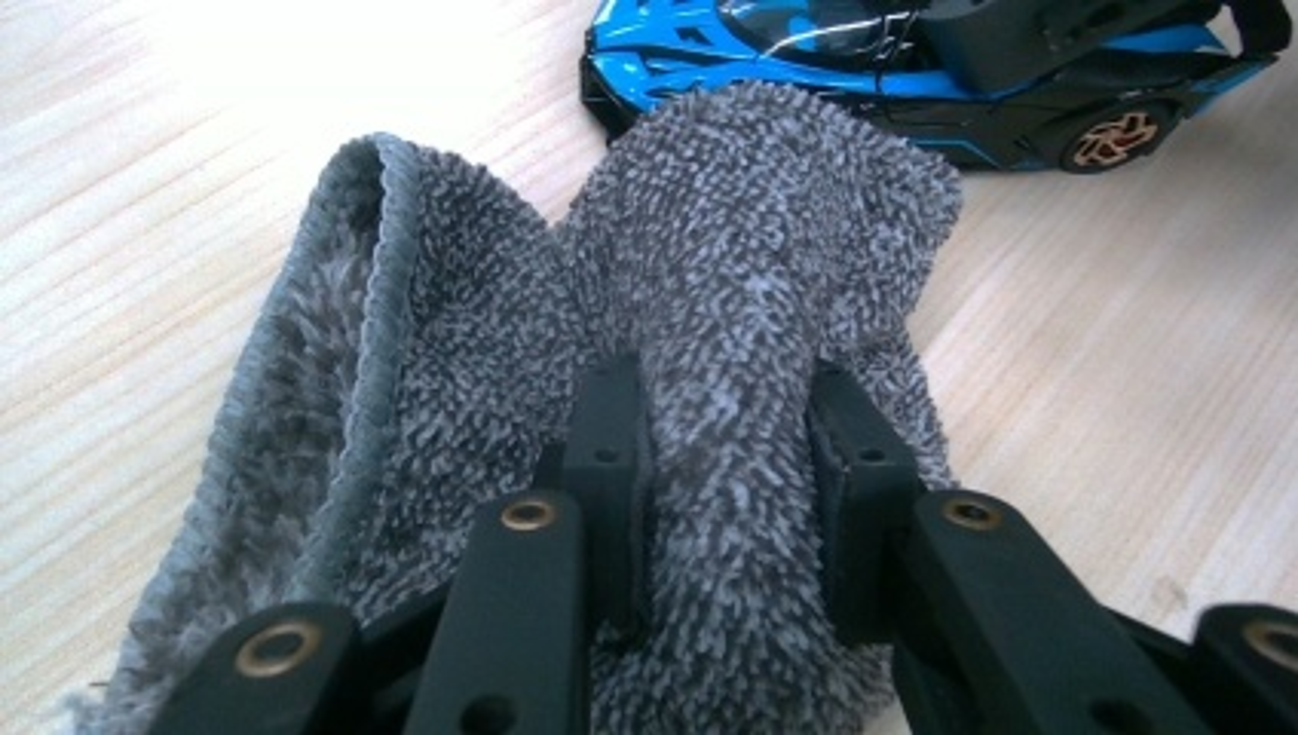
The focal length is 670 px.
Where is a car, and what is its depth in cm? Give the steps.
Pixel: (1020, 84)
Edges: (583, 87), (1235, 87)
Span in pixels = 1235 − 583 = 652 px
Real span ≈ 14.4 cm
Distance = focal length × real span / span in pixels = 670 × 14.4 / 652 = 14.8 cm
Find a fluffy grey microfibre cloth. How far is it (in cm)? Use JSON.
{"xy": [733, 261], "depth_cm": 7.8}
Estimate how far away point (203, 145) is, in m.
0.16
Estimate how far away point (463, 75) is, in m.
0.17
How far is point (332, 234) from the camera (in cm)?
10.1
